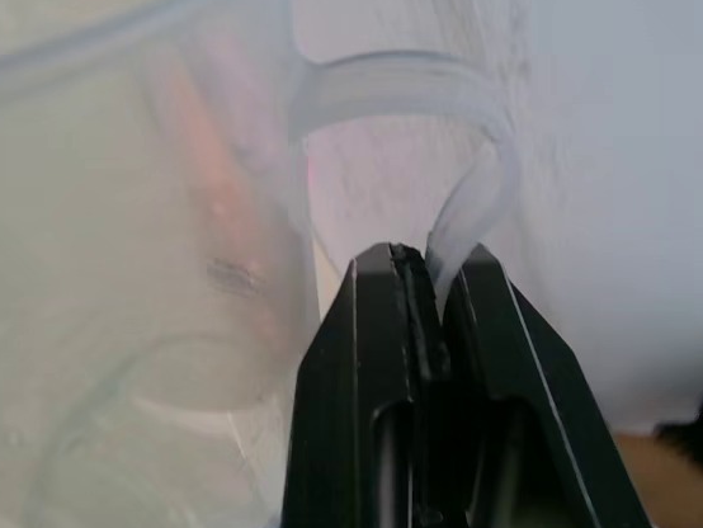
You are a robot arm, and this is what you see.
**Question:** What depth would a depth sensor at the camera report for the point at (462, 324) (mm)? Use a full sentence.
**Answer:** From where the picture was taken, the point at (462, 324) is about 62 millimetres away.

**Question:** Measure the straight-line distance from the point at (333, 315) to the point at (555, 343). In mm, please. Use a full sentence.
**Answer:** The point at (333, 315) and the point at (555, 343) sit about 28 millimetres from each other.

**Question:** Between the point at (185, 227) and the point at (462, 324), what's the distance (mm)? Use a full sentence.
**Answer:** The distance from the point at (185, 227) to the point at (462, 324) is 106 millimetres.

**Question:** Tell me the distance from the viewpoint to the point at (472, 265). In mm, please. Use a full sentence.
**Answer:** In camera coordinates, the point at (472, 265) has a depth of 67 millimetres.

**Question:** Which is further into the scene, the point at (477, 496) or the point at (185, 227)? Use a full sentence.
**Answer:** Of the point at (477, 496) and the point at (185, 227), the one with the larger depth is the point at (185, 227).

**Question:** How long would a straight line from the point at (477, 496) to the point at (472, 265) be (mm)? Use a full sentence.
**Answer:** The vector from the point at (477, 496) to the point at (472, 265) has a length of 29 millimetres.

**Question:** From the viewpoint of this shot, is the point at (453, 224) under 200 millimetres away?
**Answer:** yes

